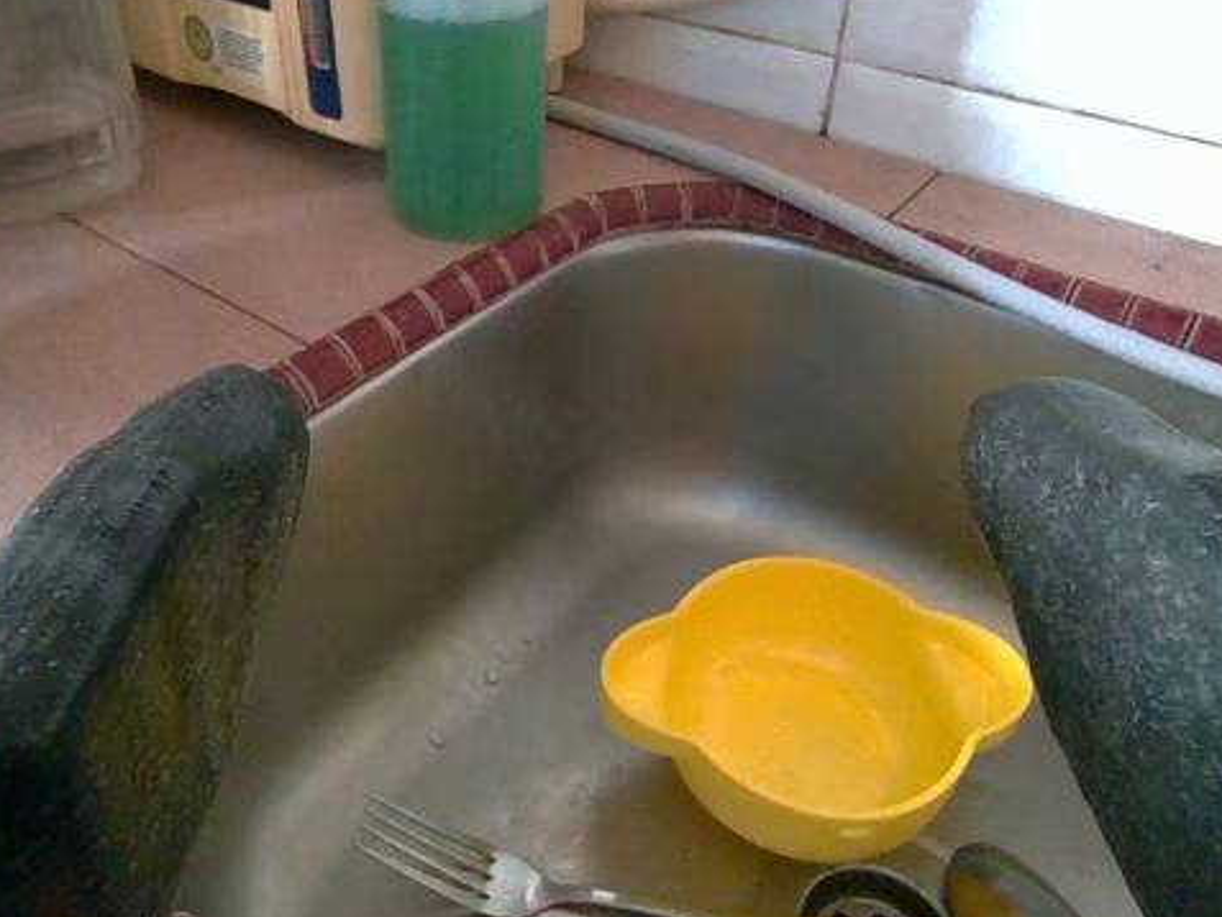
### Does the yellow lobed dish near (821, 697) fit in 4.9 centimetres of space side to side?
no

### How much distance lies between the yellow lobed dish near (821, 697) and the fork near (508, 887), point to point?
13.0 centimetres

